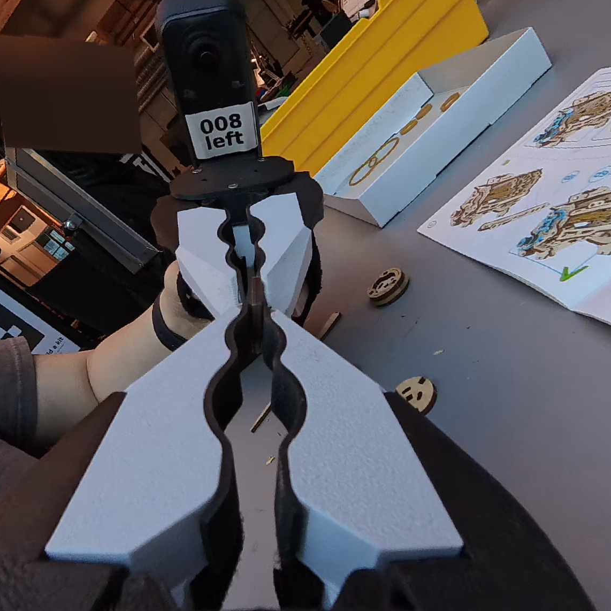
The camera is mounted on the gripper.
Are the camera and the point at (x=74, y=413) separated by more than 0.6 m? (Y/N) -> N
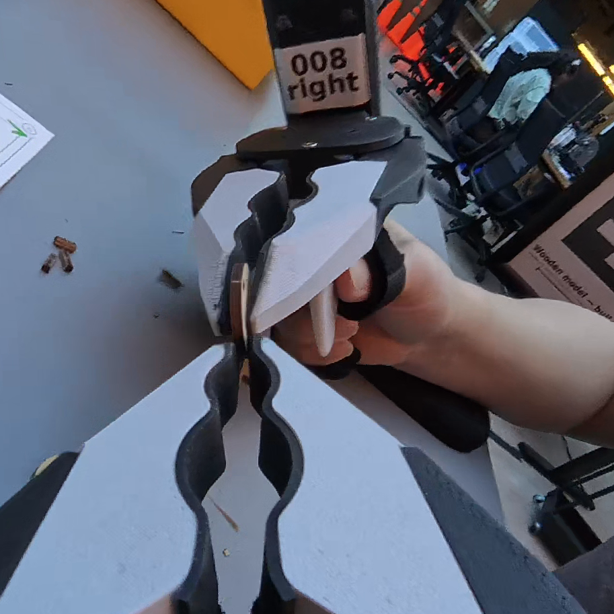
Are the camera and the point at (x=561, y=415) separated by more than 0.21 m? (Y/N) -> Y
